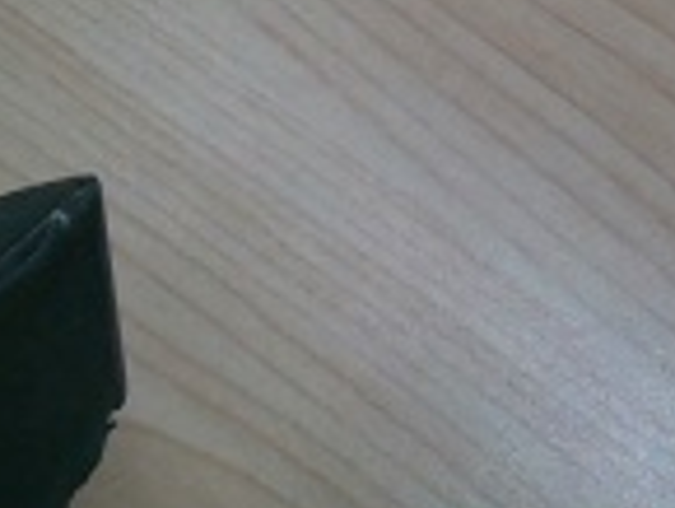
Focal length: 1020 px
Would you say the spot at pixel <34, 128> or the spot at pixel <649, 319> is farther from the camera?
a: the spot at pixel <649, 319>
b: the spot at pixel <34, 128>
Answer: b: the spot at pixel <34, 128>
Guess how far the spot at pixel <337, 291> is from the lens.
a: 5.1 inches
b: 10.9 inches
c: 7.5 inches
d: 3.5 inches
Answer: a: 5.1 inches
How far is the spot at pixel <197, 16> to the spot at pixel <337, 291>?
a: 3.0 inches
b: 2.0 inches
c: 4.6 inches
Answer: b: 2.0 inches
Out of the spot at pixel <356, 463> and the spot at pixel <197, 16>, which one is the farther away?
a: the spot at pixel <356, 463>
b: the spot at pixel <197, 16>
Answer: b: the spot at pixel <197, 16>
Give the depth of the spot at pixel <365, 39> relative to the camera.
a: 2.9 inches
b: 5.8 inches
c: 11.3 inches
d: 1.5 inches
Answer: b: 5.8 inches
Find the distance between the spot at pixel <500, 109> and the camera.
a: 5.4 inches
b: 9.5 inches
Answer: a: 5.4 inches
I'd like to know the distance between the spot at pixel <649, 319> and the spot at pixel <500, 109>.
a: 0.8 inches
b: 2.6 inches
c: 0.4 inches
d: 1.4 inches
Answer: d: 1.4 inches
